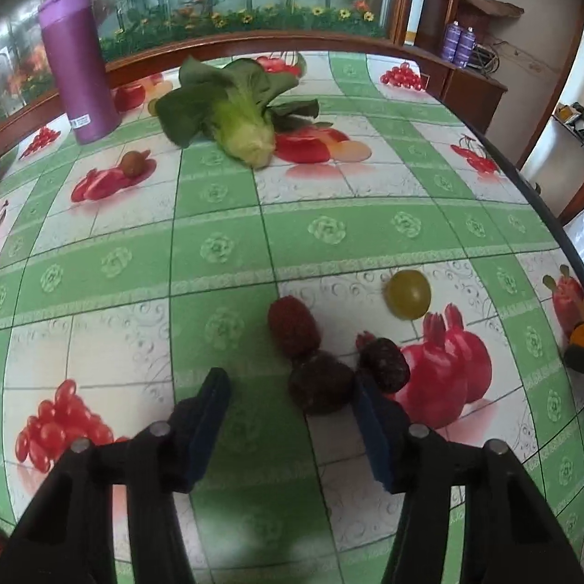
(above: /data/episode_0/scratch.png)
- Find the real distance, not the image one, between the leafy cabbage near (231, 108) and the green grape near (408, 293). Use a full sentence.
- Measured point to point, the leafy cabbage near (231, 108) and the green grape near (408, 293) are 7.1 inches apart.
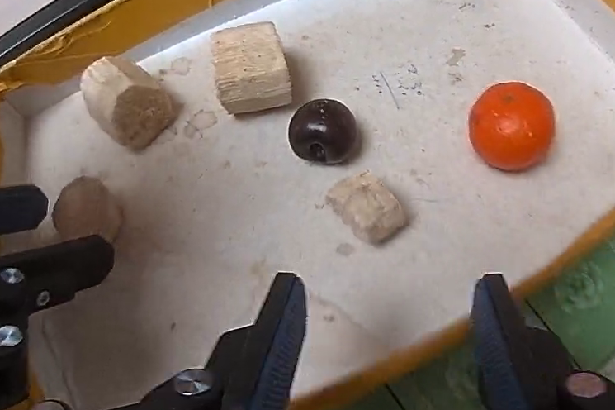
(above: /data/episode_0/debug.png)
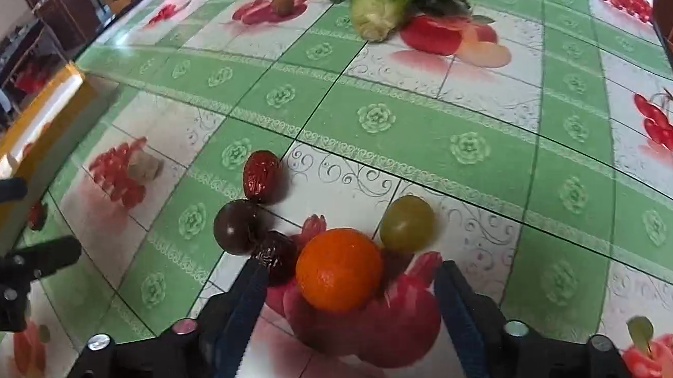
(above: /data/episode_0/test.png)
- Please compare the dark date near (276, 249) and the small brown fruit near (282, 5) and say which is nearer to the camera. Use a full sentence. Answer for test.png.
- The dark date near (276, 249) and the small brown fruit near (282, 5) differ in depth, and the closer of them is the dark date.
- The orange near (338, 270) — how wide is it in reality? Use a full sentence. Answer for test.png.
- A grasp on the orange near (338, 270) requires a jaw opening of about 1.3 inches.
